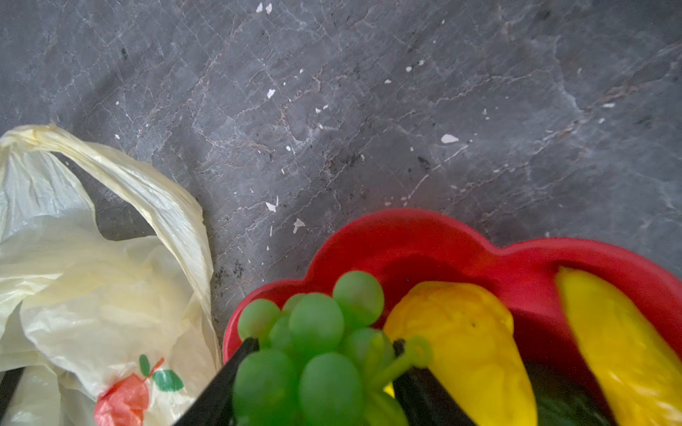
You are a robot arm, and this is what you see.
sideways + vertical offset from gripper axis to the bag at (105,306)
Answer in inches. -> Move the gripper 5.3 in left and 1.0 in down.
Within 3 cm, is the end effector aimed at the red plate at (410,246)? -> No.
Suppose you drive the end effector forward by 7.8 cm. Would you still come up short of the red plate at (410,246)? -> No.
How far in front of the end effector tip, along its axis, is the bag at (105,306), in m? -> 0.046 m in the pointing direction.
